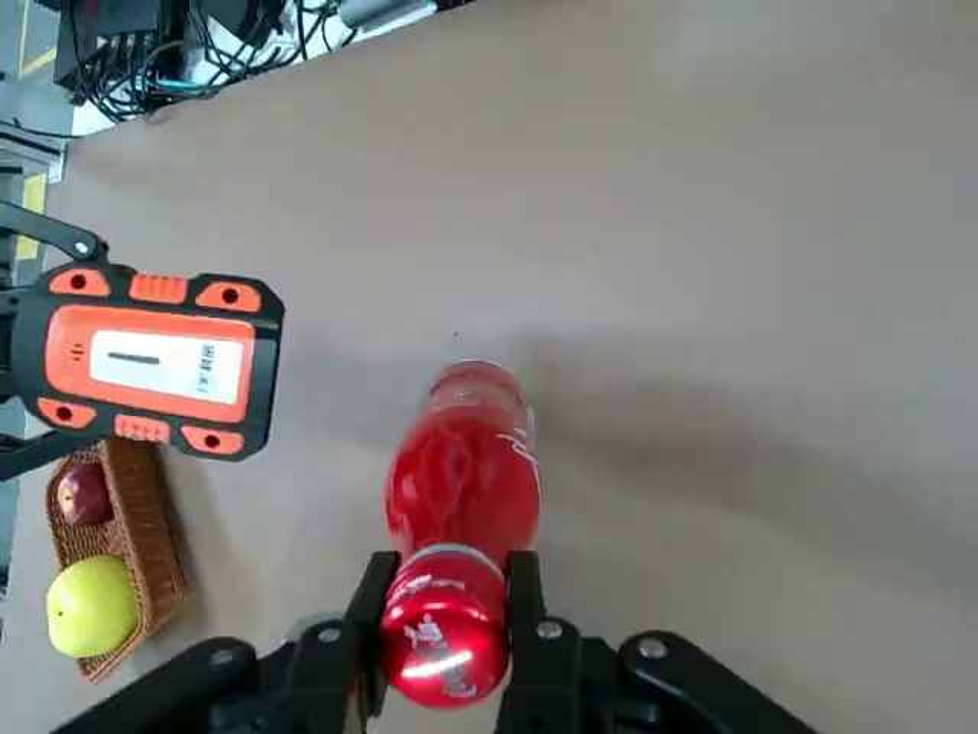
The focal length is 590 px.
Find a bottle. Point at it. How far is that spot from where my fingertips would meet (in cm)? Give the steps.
Where the fingertips would meet: at (458, 577), depth ≈ 15.6 cm
Bottle: at (463, 485), depth ≈ 16.7 cm
Ahead = object depth − fingertip depth = 16.7 − 15.6 = 1.1 cm
Right of the fingertips ≈ 0.1 cm
Down from the fingertips ≈ -2.2 cm
Total distance = √(ahead² + right² + down²) = √(1.1² + 0.1² + (-2.2)²) = 2.5 cm
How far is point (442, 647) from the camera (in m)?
0.119
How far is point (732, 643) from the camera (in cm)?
36.7
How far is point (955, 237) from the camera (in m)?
0.322
